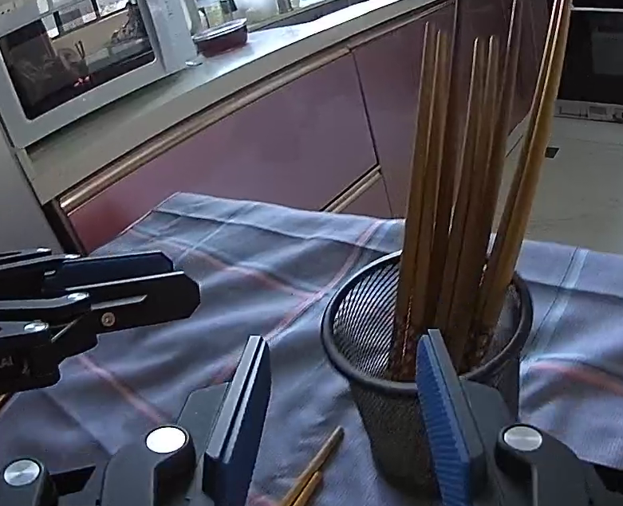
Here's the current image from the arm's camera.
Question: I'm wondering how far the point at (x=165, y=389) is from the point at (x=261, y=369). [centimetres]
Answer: 25.3

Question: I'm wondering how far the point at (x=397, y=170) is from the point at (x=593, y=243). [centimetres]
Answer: 68.5

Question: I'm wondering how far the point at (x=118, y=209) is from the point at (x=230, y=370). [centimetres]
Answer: 47.0

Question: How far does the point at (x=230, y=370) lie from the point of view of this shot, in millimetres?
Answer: 326

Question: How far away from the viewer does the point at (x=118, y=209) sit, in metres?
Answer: 0.704

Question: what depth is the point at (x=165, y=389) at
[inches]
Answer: 13.0

